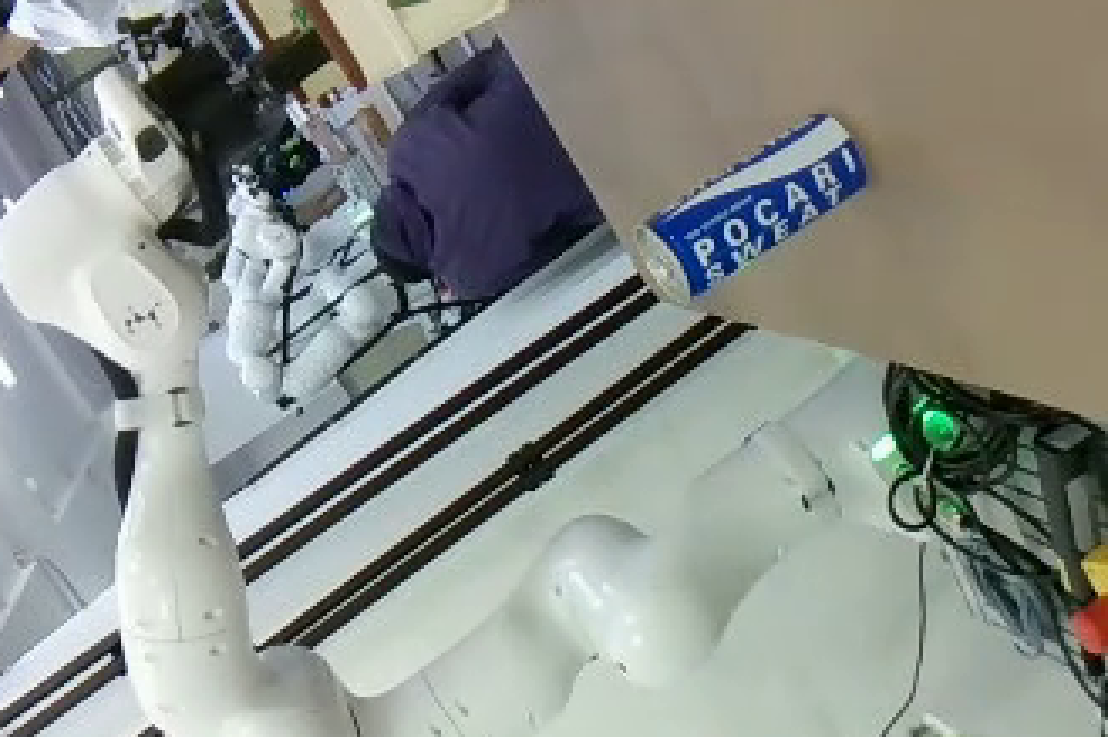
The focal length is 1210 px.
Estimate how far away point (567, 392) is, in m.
1.799
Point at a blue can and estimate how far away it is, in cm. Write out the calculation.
Position in the image: (756, 206)
Edge pixels: (727, 172), (777, 248)
Apparent size = sqrt((777 - 727)**2 + (248 - 172)**2) = 91 px
True size ~ 5.1 cm
Distance = focal length * true size / apparent size = 1210 * 5.1 / 91 = 67.8 cm
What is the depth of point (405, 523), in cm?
178.8
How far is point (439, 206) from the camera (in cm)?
230.2
